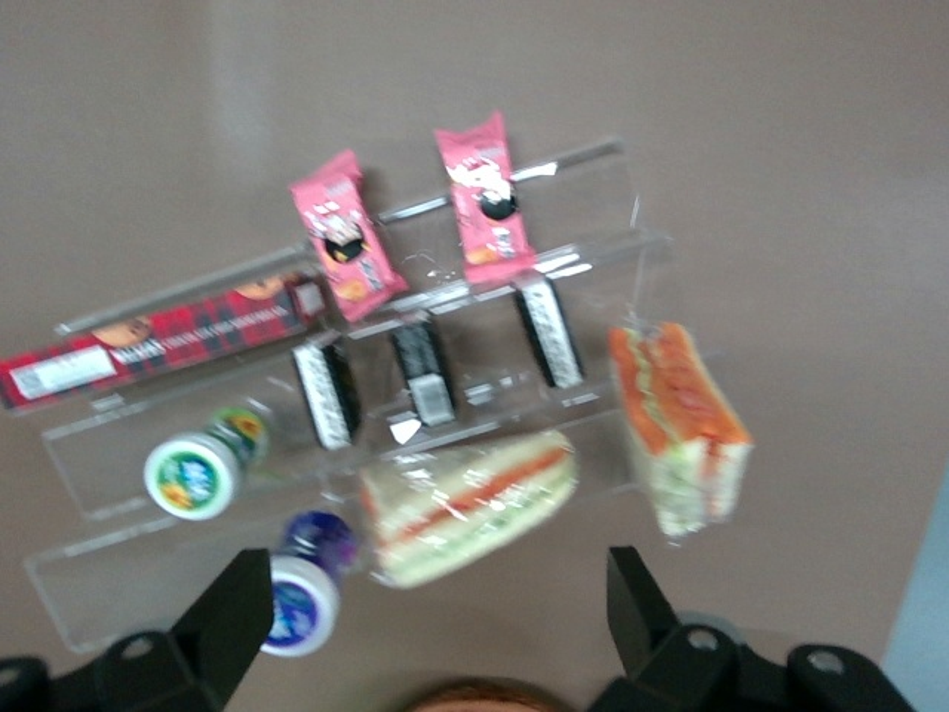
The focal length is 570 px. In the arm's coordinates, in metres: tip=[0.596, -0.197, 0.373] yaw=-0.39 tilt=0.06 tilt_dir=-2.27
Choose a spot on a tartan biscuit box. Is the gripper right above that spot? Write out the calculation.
Tartan biscuit box: at (269, 310)
Spot straight below the gripper: (479, 339)
Error right in the picture ~ -0.149 m
Error up in the picture ~ 0.041 m
Picture right, in the arm's axes = (cos(yaw), sin(yaw)) = (cos(-0.39), sin(-0.39)) = (0.925, -0.380)
Picture up, in the arm's axes = (-sin(yaw), cos(yaw)) = (0.380, 0.925)
Move = error right * picture right + error up * picture up = -0.149 * (0.925, -0.380) + 0.041 * (0.380, 0.925) = (-0.122, 0.095) m
Goal = tip + move = (0.596, -0.197) + (-0.122, 0.095) = (0.474, -0.102) m
Distance to move = sqrt((-0.122)**2 + 0.095**2) = 0.155 m
Lined up (within 0.02 m)? 0.155 >= 0.02, so no
